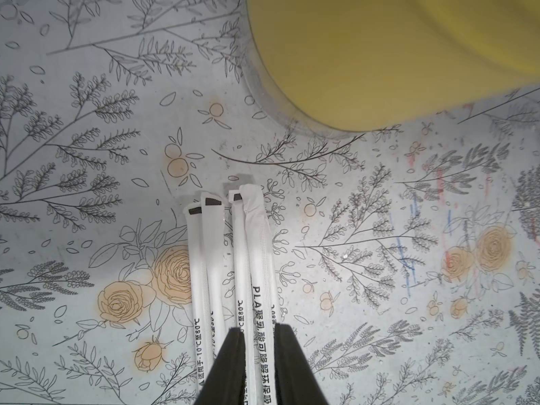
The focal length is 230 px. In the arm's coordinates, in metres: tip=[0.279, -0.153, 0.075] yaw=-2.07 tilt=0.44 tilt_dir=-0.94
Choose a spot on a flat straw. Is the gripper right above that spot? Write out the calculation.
Flat straw: at (258, 275)
Going straight down, the gripper lands at: (239, 277)
Offset right in the image ~ 0.013 m
Offset up in the image ~ 0.000 m
Image right, in the arm's axes = (cos(yaw), sin(yaw)) = (cos(-2.07), sin(-2.07)) = (-0.479, -0.878)
Image up, in the arm's axes = (-sin(yaw), cos(yaw)) = (0.878, -0.479)
Move = offset right * image right + offset up * image up = 0.013 * (-0.479, -0.878) + 0.000 * (0.878, -0.479) = (-0.006, -0.011) m
Target = tip + move = (0.279, -0.153) + (-0.006, -0.011) = (0.273, -0.164) m
Length of the move = sqrt((-0.006)**2 + (-0.011)**2) = 0.013 m
Lined up (within 0.02 m)? 0.013 < 0.02, so yes
